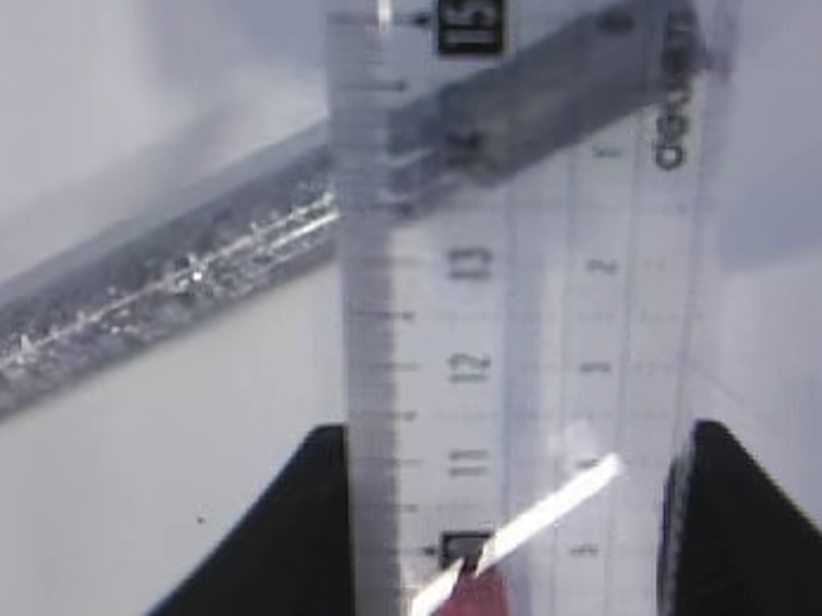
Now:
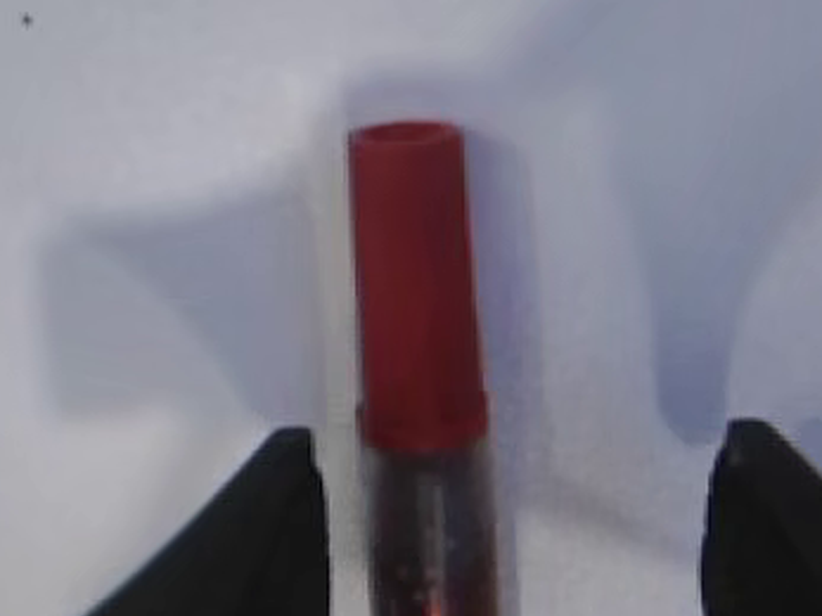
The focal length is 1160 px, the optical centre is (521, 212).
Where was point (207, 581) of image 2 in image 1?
on the gripper
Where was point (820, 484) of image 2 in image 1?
on the gripper
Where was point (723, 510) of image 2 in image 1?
on the gripper
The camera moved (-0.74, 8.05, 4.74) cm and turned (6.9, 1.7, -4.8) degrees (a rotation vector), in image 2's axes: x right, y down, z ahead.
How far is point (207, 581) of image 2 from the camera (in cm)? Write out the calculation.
Match in image 1: it moves with the camera, so can't triangulate
Depth ≈ 8.7 cm
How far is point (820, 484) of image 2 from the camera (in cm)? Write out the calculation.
Match in image 1: it moves with the camera, so can't triangulate
Depth ≈ 10.3 cm
